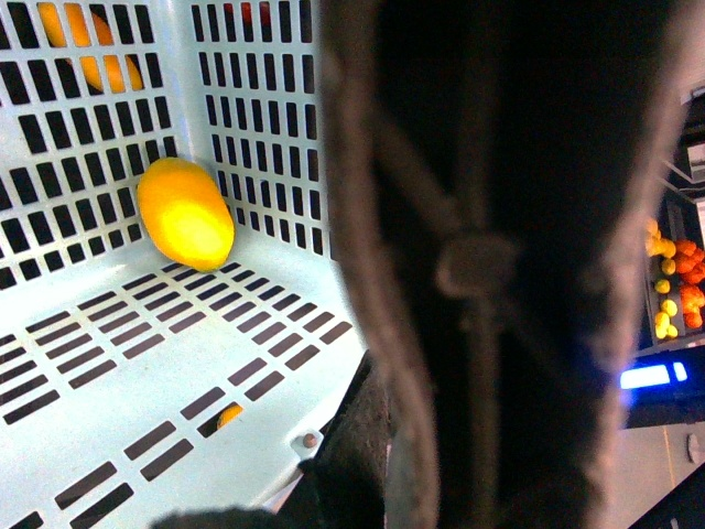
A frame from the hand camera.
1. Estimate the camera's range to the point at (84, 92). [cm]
It's roughly 26.3 cm from the lens.
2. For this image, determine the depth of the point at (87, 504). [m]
Around 0.184 m.
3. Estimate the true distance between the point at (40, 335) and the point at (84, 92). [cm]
Around 15.1 cm, point to point.
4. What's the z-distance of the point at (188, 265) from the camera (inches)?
12.5 in or so.
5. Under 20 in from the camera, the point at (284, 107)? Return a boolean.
true
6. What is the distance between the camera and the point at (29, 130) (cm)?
Around 25.1 cm.
